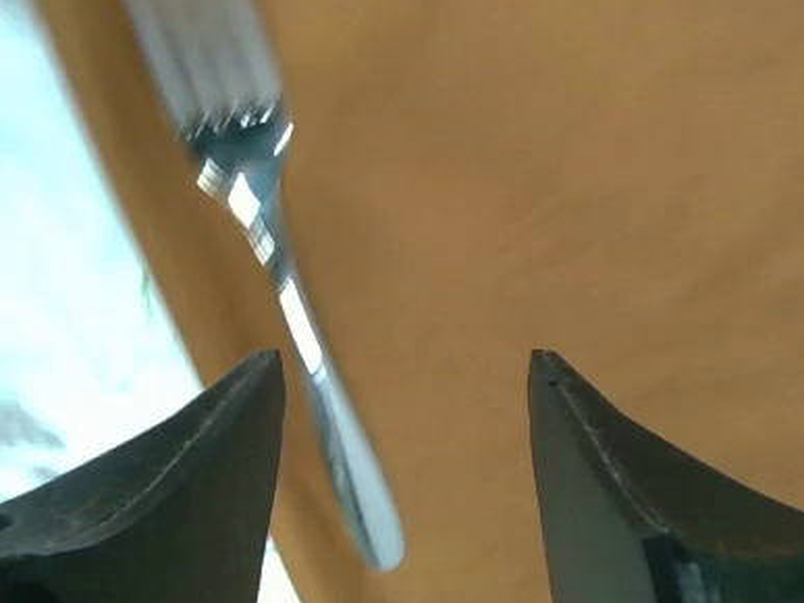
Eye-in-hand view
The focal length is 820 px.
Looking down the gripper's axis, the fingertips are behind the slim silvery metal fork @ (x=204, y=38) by 8.7 cm.
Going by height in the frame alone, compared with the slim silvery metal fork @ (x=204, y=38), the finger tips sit lower.
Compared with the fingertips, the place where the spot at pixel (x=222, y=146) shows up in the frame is higher.
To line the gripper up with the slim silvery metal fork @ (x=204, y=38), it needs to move 5.0 cm left.
